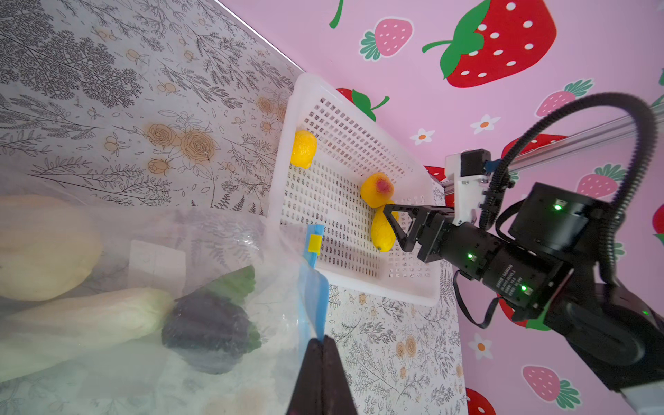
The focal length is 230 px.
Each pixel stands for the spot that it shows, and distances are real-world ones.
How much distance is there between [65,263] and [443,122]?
2.364 feet

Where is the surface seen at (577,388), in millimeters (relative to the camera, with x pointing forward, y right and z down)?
(512, 564, 350)

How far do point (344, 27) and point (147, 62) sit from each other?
0.329 meters

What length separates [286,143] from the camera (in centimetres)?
27.7

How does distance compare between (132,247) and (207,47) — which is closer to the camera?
(132,247)

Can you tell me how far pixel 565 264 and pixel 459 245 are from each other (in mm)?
95

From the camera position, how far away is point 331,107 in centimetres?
36.8

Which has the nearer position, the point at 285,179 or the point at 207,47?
the point at 285,179

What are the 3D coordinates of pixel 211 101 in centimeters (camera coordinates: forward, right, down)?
(33.9, -16.2, -15.8)

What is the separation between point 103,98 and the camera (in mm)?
260

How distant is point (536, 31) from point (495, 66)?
0.069 meters

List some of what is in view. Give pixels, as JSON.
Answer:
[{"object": "clear zip-top bag", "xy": [233, 251]}, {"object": "light-blue zipper", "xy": [318, 291]}]

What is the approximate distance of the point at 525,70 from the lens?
47.4 centimetres

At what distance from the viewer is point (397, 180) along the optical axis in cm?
51.6

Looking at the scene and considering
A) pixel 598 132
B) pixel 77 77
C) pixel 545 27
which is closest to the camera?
pixel 77 77

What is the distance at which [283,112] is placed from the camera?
1.381 ft

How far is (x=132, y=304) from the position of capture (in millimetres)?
179

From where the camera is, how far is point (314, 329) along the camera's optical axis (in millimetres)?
108
